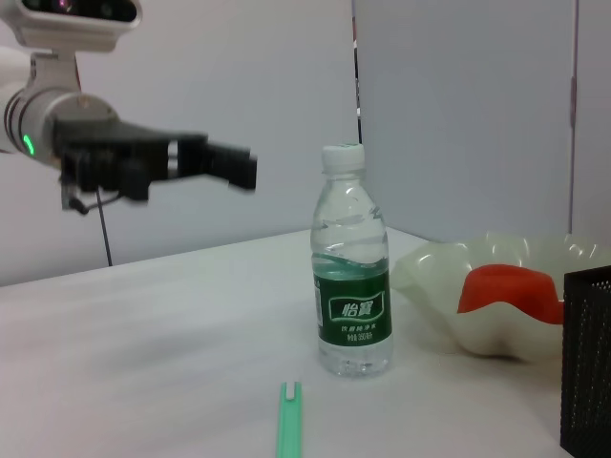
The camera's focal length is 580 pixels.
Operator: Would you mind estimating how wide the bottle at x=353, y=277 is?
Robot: around 5.8 centimetres
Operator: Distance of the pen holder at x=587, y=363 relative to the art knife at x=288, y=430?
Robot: around 18.3 centimetres
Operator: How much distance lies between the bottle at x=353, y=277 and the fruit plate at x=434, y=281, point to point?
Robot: around 17.3 centimetres
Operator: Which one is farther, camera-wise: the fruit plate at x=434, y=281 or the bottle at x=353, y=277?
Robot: the fruit plate
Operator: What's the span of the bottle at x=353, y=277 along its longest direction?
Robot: around 17.7 centimetres
